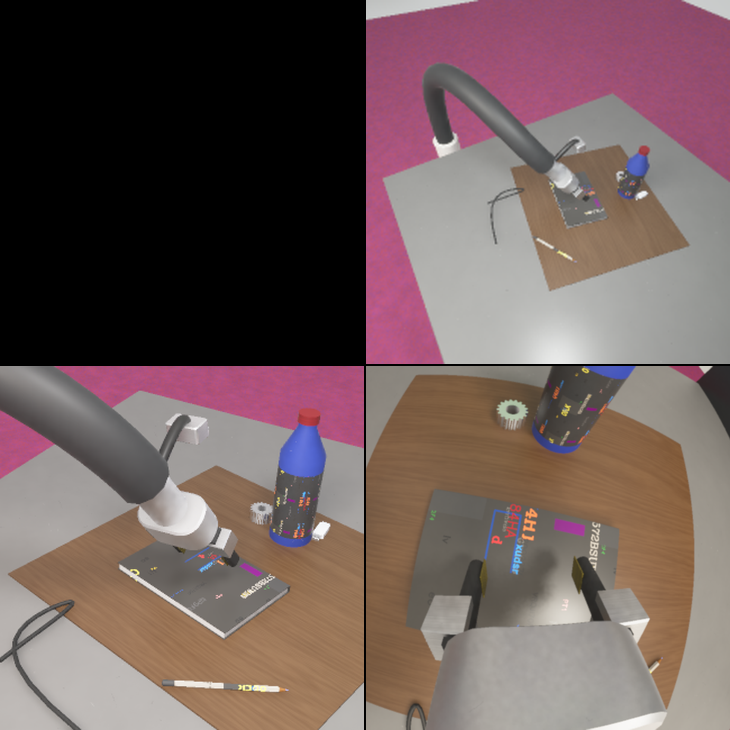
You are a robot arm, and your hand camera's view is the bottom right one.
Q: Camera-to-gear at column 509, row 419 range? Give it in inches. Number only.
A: 8.3
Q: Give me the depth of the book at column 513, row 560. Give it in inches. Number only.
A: 7.7
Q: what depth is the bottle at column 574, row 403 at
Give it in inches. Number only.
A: 6.3
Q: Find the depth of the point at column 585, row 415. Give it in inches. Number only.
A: 6.9
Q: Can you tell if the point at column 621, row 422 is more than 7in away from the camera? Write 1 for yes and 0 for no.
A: 1
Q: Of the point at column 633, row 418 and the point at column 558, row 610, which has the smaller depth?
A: point at column 558, row 610
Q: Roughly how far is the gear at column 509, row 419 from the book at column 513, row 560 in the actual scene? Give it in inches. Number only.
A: 6.2
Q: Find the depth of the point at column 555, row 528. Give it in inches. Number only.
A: 8.3
